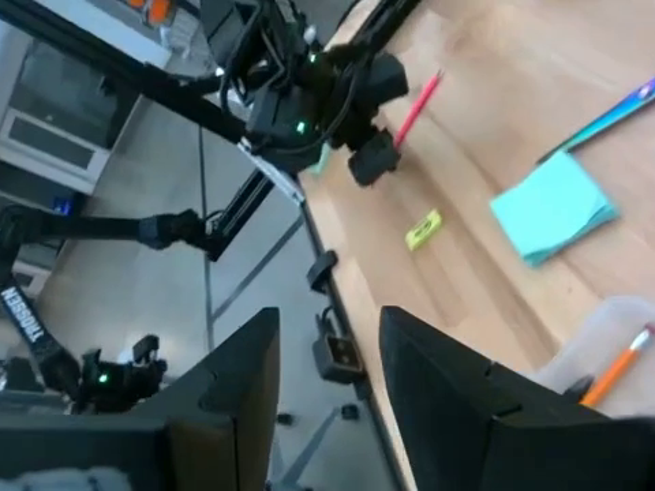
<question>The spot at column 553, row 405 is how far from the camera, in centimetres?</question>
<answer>It's about 6.3 centimetres away.</answer>
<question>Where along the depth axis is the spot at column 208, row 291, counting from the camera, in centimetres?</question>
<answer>291.9 centimetres.</answer>
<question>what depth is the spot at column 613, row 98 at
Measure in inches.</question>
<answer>It's 15.7 inches away.</answer>
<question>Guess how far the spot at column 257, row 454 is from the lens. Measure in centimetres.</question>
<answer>Close to 7.4 centimetres.</answer>
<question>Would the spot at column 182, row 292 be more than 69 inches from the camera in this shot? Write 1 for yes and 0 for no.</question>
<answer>1</answer>
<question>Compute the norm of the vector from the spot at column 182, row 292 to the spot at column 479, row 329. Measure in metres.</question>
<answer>That's roughly 3.125 metres.</answer>
